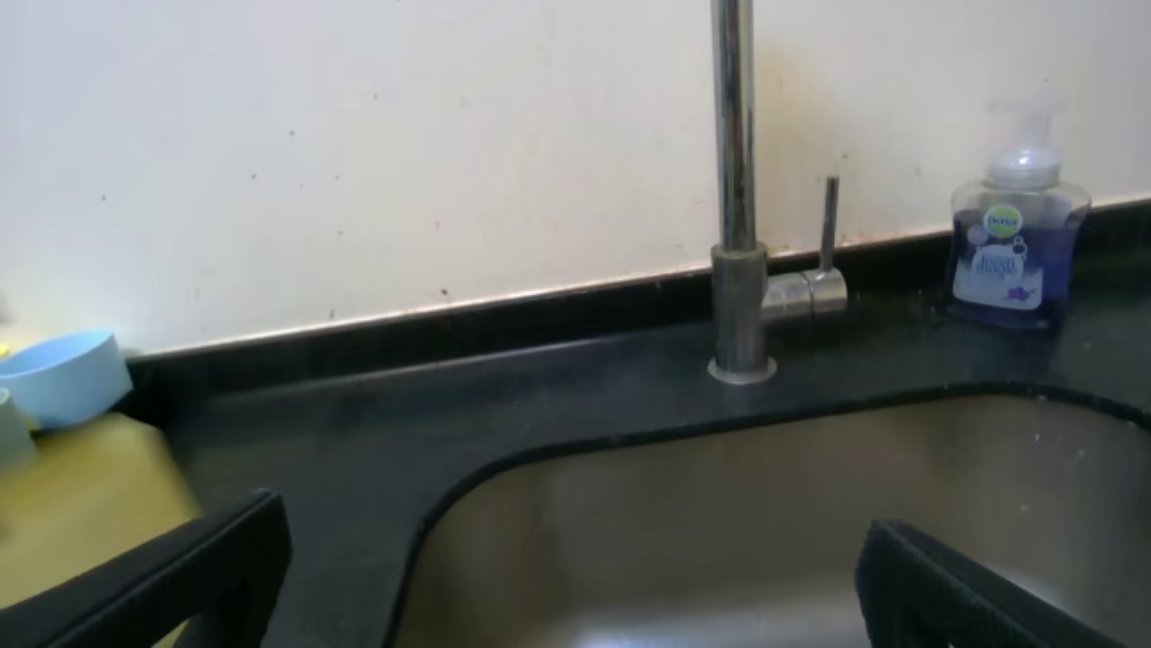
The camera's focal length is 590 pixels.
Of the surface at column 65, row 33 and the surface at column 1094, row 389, the surface at column 65, row 33 is higher.
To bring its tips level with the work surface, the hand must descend 17.0 centimetres.
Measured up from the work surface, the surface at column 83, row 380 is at 6.4 centimetres.
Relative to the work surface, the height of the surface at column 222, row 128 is 21.6 centimetres.
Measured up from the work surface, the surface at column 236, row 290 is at 9.0 centimetres.
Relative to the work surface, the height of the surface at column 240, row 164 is 18.9 centimetres.
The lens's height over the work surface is 24.4 centimetres.
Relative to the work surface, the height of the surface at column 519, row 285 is 5.7 centimetres.
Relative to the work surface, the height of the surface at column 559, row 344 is 0.0 centimetres.
